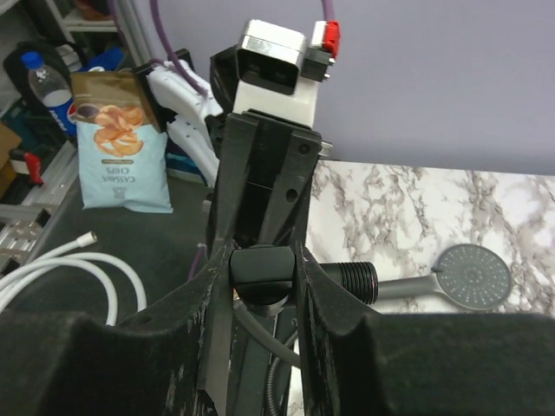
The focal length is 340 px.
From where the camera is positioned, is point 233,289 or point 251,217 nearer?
point 233,289

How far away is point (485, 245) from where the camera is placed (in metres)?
0.631

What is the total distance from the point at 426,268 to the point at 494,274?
0.349 feet

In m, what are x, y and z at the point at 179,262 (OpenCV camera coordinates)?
(-0.189, 0.098, 0.638)

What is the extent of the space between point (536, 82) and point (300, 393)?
0.667m

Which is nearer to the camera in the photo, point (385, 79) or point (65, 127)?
point (385, 79)

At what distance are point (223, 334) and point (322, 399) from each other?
4.3 centimetres

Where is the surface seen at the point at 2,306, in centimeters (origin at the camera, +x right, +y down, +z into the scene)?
(-48.6, 16.9, 58.9)

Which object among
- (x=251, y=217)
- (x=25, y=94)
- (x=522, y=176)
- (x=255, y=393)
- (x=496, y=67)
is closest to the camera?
(x=251, y=217)

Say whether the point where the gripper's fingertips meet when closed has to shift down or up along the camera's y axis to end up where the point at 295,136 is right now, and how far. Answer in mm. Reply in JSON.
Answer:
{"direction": "up", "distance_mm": 69}

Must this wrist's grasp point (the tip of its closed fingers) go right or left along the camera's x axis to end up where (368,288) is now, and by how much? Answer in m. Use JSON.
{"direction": "right", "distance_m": 0.045}

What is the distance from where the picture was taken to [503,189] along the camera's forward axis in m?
0.707

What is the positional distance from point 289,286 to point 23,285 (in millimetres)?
684

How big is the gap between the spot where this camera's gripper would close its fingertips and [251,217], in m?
0.129

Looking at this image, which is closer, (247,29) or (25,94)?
(247,29)

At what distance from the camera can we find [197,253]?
0.646 m

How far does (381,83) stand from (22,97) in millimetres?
2175

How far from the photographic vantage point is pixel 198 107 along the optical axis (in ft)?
1.407

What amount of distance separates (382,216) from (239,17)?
0.448 metres

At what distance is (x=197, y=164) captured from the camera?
1.887 ft

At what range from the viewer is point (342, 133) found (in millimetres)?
754

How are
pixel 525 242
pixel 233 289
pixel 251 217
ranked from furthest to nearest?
pixel 525 242 → pixel 251 217 → pixel 233 289

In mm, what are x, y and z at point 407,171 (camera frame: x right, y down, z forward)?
(281, -85, 749)

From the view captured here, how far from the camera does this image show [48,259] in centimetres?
63.6

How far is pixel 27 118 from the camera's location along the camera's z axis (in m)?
1.884

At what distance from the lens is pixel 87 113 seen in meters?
0.661

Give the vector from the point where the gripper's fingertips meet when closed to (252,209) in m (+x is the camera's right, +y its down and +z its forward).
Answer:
(-0.016, -0.020, 0.124)
